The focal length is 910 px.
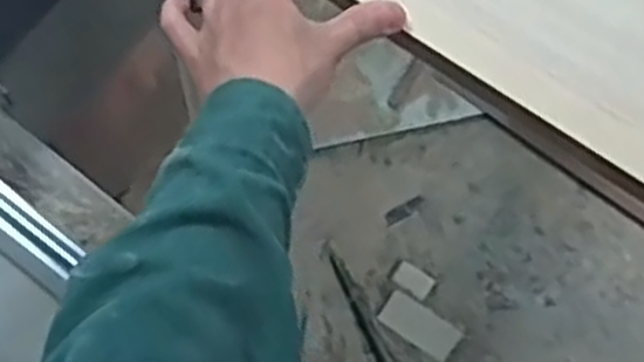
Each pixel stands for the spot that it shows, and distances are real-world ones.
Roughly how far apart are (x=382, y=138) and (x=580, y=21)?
33.77 inches

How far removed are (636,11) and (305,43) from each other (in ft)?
0.69

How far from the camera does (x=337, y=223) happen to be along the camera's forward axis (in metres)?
1.39

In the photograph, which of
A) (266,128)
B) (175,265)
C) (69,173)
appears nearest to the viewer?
(175,265)

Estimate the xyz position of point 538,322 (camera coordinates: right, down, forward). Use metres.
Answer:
(0.310, 0.204, 1.347)

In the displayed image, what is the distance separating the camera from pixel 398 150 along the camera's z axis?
1.43 meters

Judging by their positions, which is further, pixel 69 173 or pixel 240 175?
pixel 69 173

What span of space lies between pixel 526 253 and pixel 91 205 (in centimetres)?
84.4

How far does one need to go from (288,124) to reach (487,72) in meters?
0.14

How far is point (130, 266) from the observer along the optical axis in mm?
406

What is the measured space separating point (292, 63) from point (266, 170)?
0.278ft

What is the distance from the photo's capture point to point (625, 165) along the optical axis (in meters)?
0.54

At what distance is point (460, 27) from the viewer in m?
0.57

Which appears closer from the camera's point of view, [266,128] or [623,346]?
[266,128]

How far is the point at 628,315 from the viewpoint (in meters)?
1.35

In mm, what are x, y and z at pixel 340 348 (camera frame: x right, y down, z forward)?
(25, 246, 1353)

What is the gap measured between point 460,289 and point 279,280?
3.165 ft

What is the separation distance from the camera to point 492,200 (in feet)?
4.66

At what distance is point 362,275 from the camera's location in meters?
1.38

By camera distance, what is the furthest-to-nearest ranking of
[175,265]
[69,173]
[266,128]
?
1. [69,173]
2. [266,128]
3. [175,265]

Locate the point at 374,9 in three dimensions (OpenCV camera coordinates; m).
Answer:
(0.031, -0.104, 0.560)

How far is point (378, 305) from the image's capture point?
1370 mm
